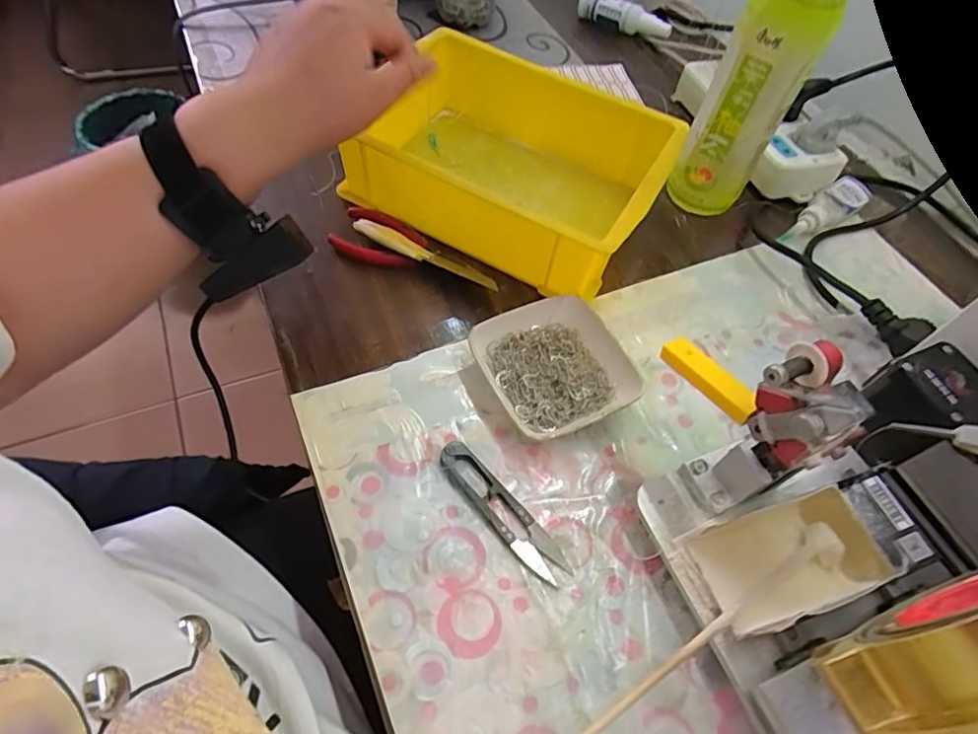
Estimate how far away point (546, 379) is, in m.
0.370
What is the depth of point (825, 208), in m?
0.491
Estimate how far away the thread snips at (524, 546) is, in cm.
33.1
